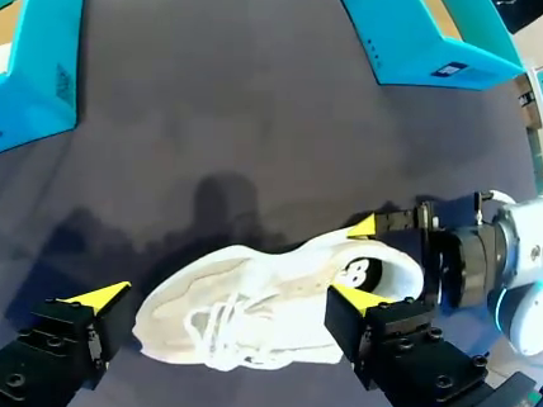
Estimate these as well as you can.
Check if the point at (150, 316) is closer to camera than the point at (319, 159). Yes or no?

yes

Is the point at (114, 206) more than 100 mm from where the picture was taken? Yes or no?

yes

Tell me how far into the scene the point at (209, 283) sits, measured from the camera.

About 229 mm from the camera.

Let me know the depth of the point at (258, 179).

Somewhere near 299 mm.

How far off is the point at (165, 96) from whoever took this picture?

It's 272 mm away.

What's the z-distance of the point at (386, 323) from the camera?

I'd estimate 72 mm.

